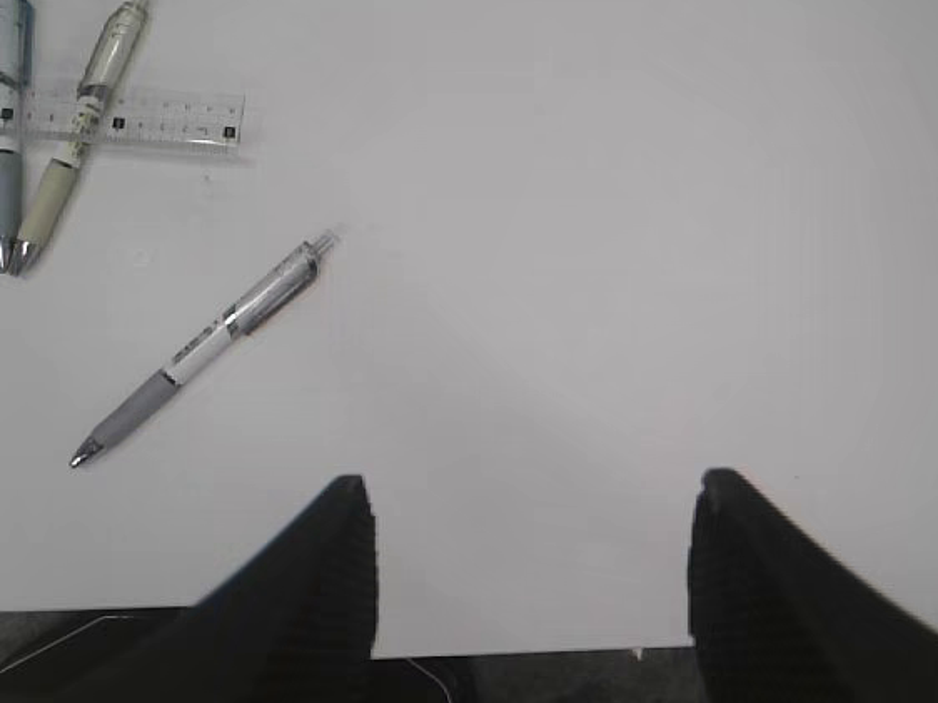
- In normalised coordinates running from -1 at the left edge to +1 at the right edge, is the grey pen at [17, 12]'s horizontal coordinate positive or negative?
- Negative
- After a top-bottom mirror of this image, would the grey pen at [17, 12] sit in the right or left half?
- Left
